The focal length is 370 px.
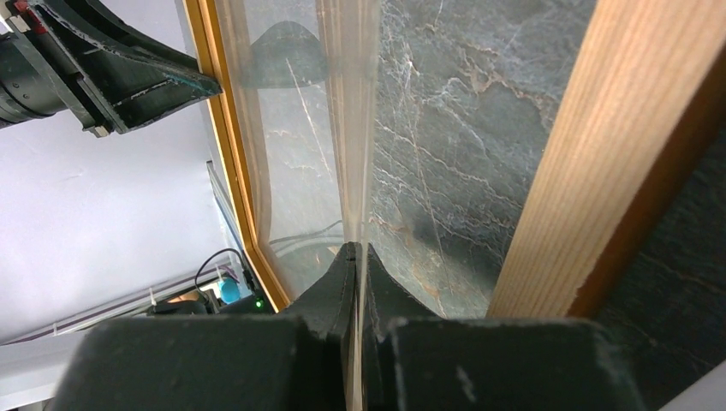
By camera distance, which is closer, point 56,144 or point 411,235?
point 411,235

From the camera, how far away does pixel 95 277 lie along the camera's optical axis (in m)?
0.709

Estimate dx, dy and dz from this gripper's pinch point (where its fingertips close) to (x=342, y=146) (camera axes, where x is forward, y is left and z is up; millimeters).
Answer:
(21, 8, 45)

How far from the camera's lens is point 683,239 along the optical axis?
6.5cm

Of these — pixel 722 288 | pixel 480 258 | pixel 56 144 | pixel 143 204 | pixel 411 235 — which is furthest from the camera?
pixel 143 204

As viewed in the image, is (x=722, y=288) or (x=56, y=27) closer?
(x=722, y=288)

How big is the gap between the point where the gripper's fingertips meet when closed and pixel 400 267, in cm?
2.3

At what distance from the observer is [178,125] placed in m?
0.617

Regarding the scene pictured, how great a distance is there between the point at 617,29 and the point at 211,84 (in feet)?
1.000

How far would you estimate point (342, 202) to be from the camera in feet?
0.622

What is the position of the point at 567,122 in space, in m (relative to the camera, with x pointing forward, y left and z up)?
(0.073, -0.041, 0.017)

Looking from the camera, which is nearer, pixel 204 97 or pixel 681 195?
pixel 681 195

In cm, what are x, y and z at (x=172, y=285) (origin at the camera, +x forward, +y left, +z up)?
(80.4, 41.3, -17.2)

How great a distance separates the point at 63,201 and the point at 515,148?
28.36 inches

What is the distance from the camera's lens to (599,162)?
0.069 m

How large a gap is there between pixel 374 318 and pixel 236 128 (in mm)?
306

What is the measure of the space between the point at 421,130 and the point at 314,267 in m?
0.178

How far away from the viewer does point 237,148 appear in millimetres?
354

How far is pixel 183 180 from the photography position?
0.688 metres

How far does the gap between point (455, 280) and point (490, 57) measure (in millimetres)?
73

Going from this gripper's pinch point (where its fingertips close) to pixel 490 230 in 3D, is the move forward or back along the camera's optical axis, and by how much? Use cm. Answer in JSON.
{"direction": "back", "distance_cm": 4.4}

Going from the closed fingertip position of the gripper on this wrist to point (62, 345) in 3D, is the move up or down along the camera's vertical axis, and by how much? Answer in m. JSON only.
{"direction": "down", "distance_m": 0.134}

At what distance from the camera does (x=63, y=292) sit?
27.17 inches

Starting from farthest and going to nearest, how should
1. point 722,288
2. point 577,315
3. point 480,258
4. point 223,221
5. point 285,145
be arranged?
1. point 223,221
2. point 285,145
3. point 480,258
4. point 577,315
5. point 722,288

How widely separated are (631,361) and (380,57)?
109 millimetres

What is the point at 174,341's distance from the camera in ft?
0.106

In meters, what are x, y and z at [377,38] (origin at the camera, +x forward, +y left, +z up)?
(0.123, -0.005, 0.056)
